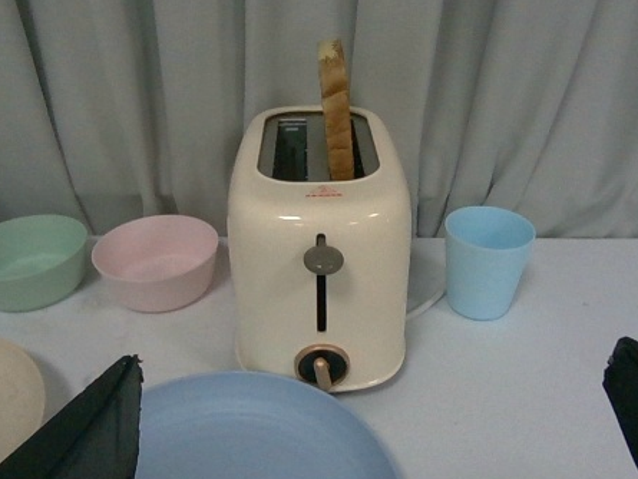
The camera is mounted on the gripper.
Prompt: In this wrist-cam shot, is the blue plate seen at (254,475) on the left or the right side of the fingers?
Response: Left

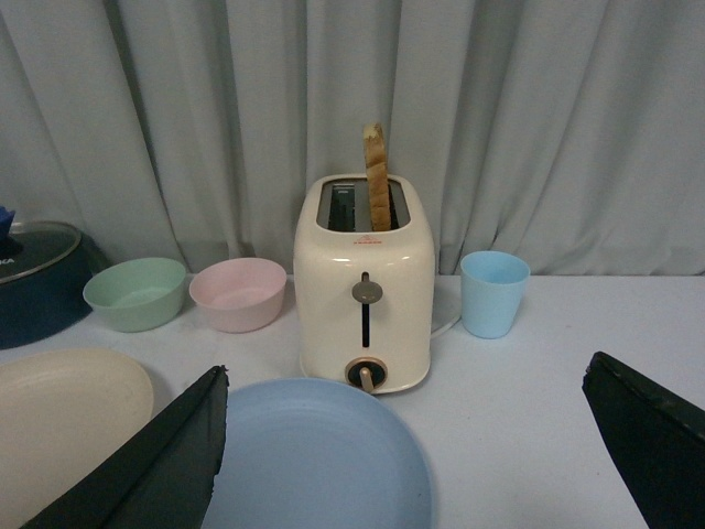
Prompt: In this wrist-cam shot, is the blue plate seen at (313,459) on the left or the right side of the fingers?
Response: Left

